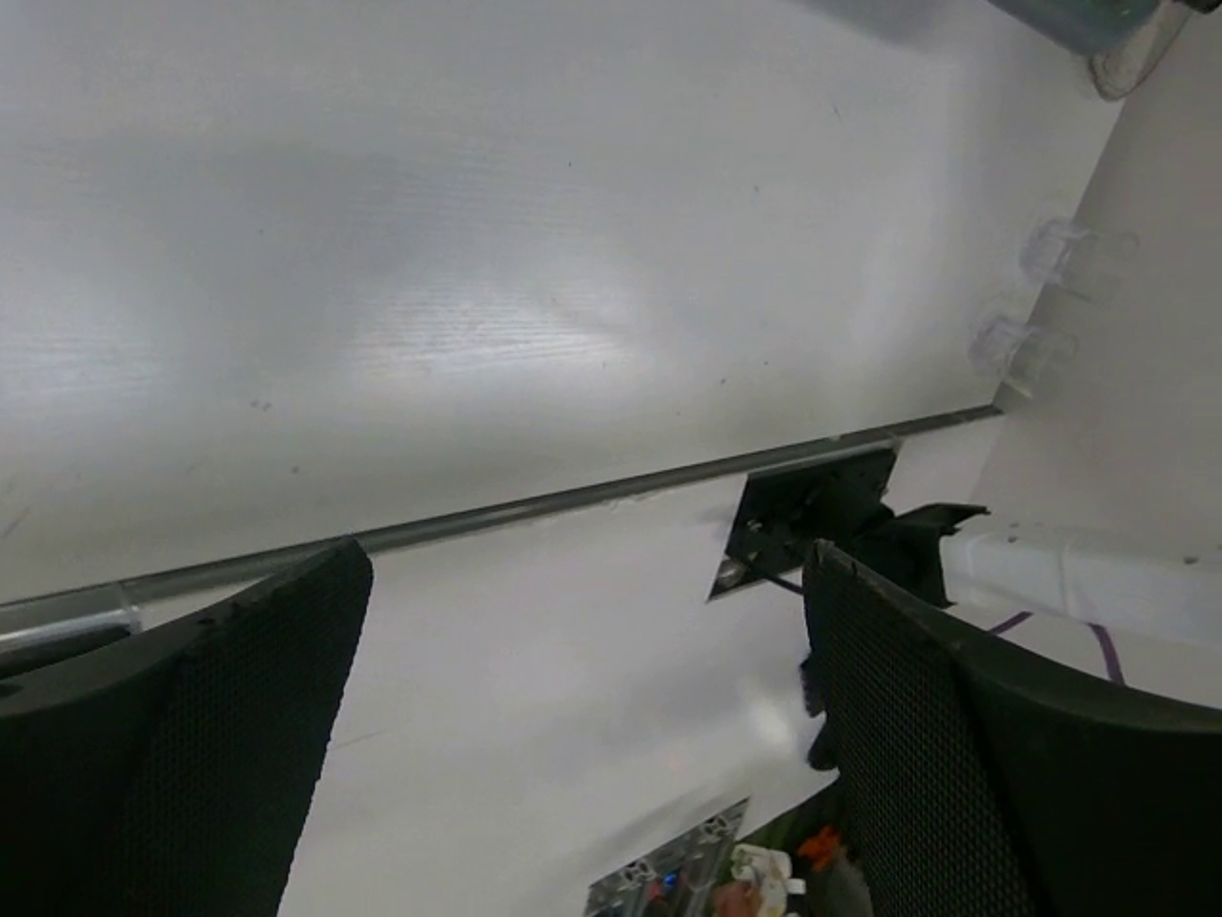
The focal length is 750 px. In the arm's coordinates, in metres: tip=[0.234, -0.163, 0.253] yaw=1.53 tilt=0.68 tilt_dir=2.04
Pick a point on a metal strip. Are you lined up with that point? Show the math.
Metal strip: at (100, 600)
Going straight down, the gripper lands at: (270, 249)
Error right in the image ≈ -0.110 m
Error up in the image ≈ -0.148 m
Image right, in the arm's axes = (cos(yaw), sin(yaw)) = (cos(1.53), sin(1.53)) = (0.041, 0.999)
Image up, in the arm's axes = (-sin(yaw), cos(yaw)) = (-0.999, 0.041)
Move = error right × image right + error up × image up = -0.110 × (0.041, 0.999) + (-0.148) × (-0.999, 0.041) = (0.143, -0.116) m
Target = tip + move = (0.234, -0.163) + (0.143, -0.116) = (0.377, -0.279) m
Length of the move = √(0.143² + (-0.116)²) = 0.184 m
Lined up (within 0.02 m)? 0.184 ≥ 0.02, so no
